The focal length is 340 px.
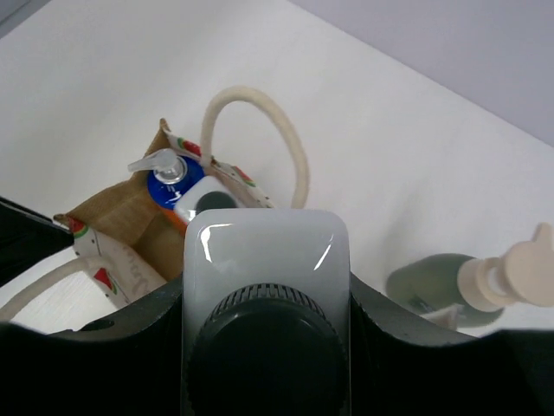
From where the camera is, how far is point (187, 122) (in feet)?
1.65

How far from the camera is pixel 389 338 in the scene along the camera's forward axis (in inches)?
2.40

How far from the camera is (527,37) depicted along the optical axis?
429 mm

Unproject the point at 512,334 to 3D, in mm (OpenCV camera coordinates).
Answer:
(24, 13, 34)

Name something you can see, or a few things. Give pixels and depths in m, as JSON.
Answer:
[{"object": "green bottle", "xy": [428, 282], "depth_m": 0.335}, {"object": "white bottle", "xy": [264, 247], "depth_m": 0.089}]

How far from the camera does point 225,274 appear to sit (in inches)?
3.49

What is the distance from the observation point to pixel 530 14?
1.339ft

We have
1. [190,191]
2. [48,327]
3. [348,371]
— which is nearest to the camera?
[348,371]

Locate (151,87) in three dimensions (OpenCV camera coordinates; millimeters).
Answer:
(-194, -191, 520)

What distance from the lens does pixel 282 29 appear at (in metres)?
0.57

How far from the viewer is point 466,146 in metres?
0.52

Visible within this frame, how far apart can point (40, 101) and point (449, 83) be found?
635mm

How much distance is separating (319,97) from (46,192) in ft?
1.37

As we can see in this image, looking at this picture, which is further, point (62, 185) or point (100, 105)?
point (100, 105)

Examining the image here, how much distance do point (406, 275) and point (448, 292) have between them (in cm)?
7.6

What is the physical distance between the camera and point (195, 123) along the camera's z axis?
1.652 feet

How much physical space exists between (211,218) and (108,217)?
0.27 meters

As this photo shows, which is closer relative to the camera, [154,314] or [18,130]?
[154,314]
